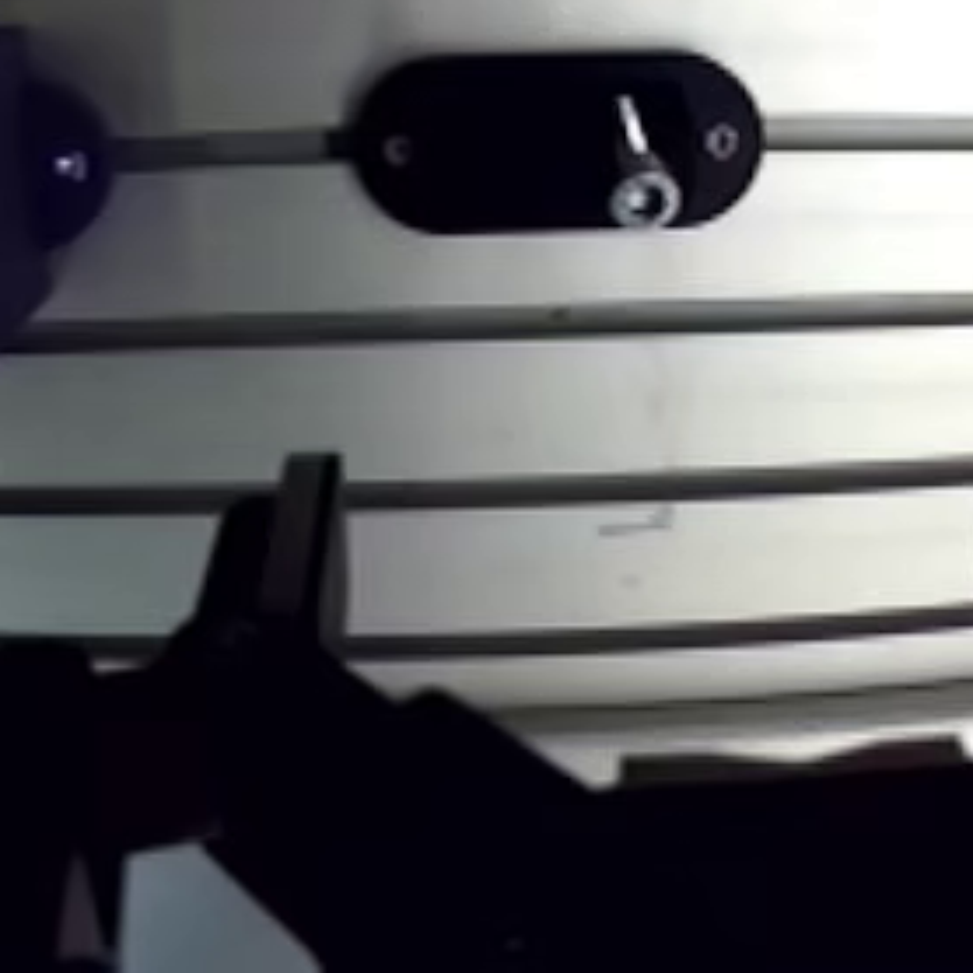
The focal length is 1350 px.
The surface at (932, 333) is 0.00 m above the work surface.
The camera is 0.34 m above the work surface.
